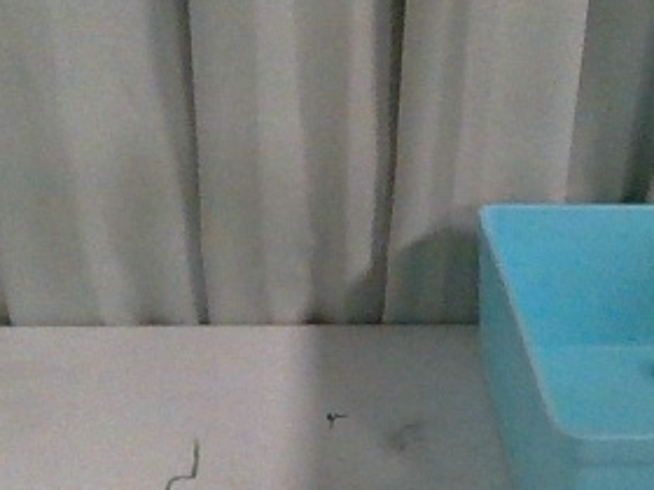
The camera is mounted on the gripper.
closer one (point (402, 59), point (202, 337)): Point (402, 59)
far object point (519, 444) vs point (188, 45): Point (188, 45)
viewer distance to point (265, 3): 20.6 inches
